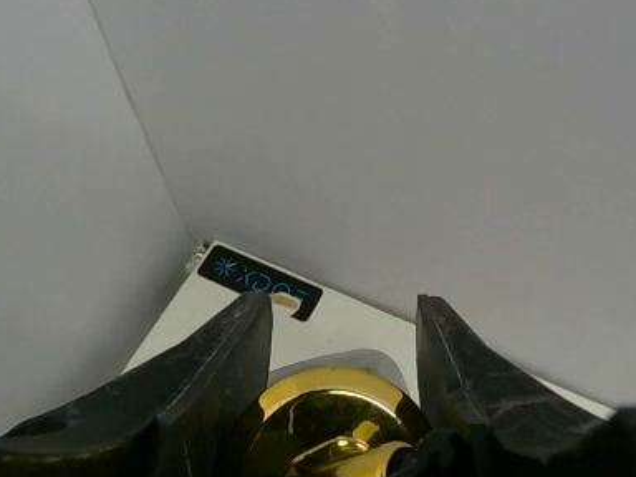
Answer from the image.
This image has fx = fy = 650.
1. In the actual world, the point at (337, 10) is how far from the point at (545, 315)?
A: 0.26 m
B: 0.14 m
A
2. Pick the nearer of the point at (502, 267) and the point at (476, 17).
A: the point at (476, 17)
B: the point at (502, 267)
A
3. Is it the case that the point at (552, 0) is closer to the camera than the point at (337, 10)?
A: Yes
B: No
A
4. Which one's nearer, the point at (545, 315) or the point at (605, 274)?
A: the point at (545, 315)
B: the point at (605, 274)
B
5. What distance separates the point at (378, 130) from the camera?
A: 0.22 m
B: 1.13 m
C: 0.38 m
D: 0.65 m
C
